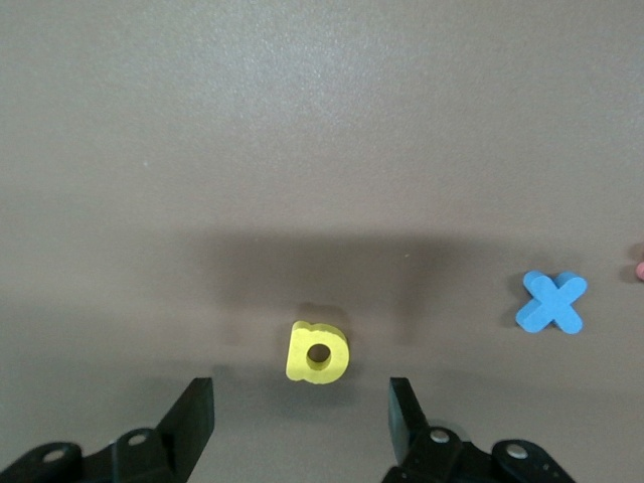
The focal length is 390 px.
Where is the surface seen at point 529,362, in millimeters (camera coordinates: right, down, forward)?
(88, 50, 166)

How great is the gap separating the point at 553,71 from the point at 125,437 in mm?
188

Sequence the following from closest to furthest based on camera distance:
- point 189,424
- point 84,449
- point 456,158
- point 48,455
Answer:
point 48,455, point 189,424, point 456,158, point 84,449

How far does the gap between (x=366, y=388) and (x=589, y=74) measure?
151mm

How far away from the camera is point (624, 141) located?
0.483ft

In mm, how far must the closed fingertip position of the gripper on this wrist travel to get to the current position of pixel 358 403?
27

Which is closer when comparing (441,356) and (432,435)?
(432,435)

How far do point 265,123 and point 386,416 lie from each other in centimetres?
13.4

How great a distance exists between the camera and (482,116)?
0.146 m

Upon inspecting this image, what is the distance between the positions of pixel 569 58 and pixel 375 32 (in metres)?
0.072

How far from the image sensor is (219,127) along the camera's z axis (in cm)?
14.8

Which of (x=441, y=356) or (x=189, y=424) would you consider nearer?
(x=189, y=424)

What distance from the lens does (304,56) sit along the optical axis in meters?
0.143

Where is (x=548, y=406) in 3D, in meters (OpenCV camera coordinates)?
(0.098, 0.070, 0.170)

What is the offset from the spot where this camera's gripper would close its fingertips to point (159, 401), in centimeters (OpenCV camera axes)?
(-6.3, 0.7, 0.7)

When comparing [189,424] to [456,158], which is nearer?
[189,424]

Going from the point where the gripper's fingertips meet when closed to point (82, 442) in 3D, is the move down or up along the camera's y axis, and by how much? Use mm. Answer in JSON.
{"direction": "down", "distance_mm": 27}

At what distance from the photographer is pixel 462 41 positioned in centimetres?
14.1

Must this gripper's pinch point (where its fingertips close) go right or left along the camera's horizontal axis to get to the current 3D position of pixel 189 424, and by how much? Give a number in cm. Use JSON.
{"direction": "left", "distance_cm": 3.5}

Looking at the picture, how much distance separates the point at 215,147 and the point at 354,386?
115 mm

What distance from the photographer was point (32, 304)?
0.162m

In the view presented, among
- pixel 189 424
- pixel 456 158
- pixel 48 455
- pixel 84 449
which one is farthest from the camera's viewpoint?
pixel 84 449

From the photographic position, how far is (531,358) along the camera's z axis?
166mm

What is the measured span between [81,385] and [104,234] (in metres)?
0.070

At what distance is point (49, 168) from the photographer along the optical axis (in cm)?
15.1

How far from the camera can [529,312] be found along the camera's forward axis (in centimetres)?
15.4

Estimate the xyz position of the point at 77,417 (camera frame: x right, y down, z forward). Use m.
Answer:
(-0.111, 0.077, 0.173)
